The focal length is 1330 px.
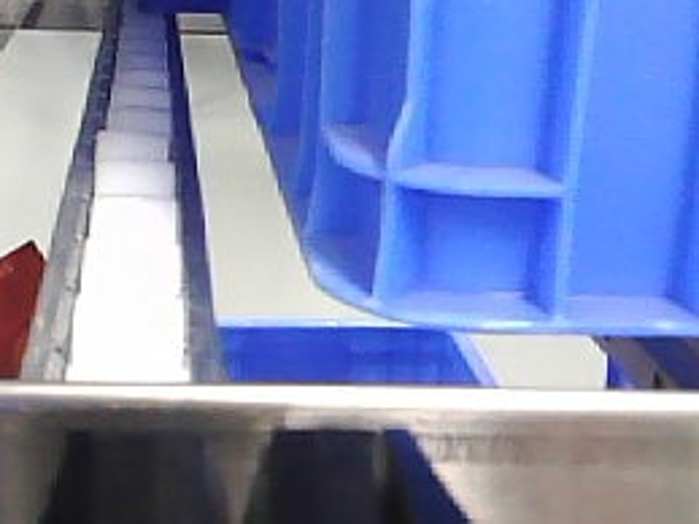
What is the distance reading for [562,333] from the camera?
9.85 inches

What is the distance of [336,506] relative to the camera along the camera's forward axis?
3.84 inches

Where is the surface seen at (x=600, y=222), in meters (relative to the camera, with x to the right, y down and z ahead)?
(0.045, -0.007, 0.247)

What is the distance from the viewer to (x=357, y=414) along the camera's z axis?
0.184 metres

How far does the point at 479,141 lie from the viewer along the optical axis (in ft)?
0.790

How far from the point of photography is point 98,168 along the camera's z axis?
0.374 m

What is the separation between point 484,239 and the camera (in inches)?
9.62

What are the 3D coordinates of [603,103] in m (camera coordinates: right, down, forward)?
(0.045, -0.028, 0.239)

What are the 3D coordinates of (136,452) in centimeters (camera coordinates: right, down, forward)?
(-1.6, 1.4, 10.1)

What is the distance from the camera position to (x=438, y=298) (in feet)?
0.807

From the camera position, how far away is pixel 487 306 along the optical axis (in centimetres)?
24.7

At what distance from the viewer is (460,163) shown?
0.793ft

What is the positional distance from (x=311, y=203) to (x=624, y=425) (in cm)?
10.2
